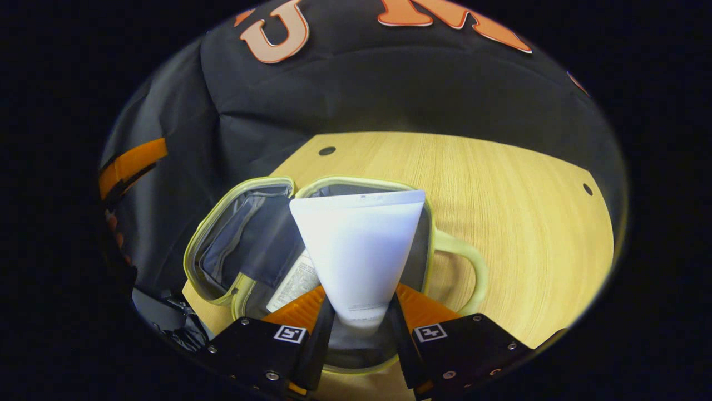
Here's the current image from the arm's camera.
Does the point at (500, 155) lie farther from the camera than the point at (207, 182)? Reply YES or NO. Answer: NO
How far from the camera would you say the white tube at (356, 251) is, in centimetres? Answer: 7.8 cm
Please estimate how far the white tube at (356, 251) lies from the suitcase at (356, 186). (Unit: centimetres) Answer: 21.4 cm
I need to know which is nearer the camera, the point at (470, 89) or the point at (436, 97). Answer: the point at (470, 89)
